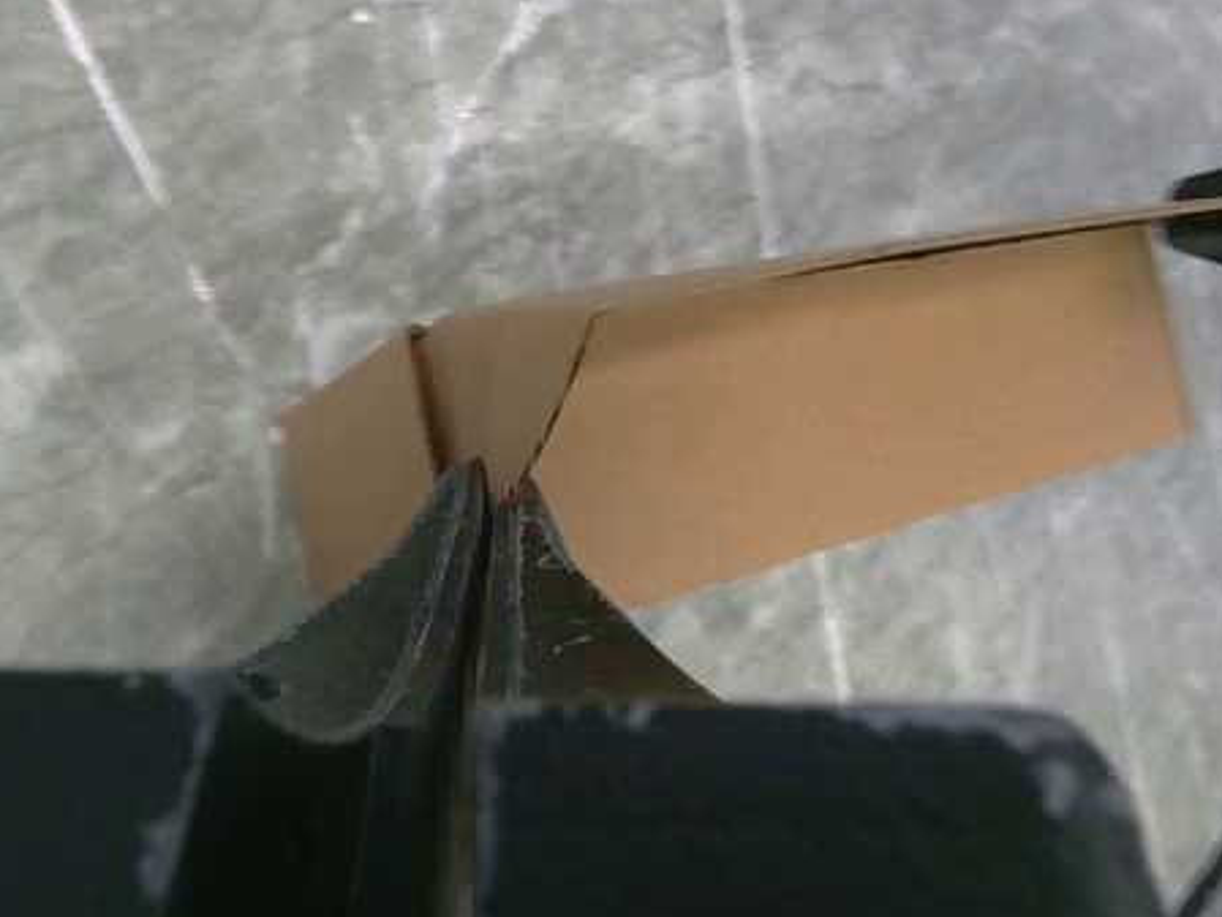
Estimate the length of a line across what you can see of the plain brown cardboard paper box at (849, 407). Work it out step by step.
Physical span ≈ 19.7 cm
Opposite edges: (294, 500), (1174, 353)
Span in the image = sqrt((1174 - 294)^2 + (500 - 353)^2) = 892 px
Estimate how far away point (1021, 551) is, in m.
0.351
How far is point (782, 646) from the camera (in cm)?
29.7
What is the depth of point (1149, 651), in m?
0.372
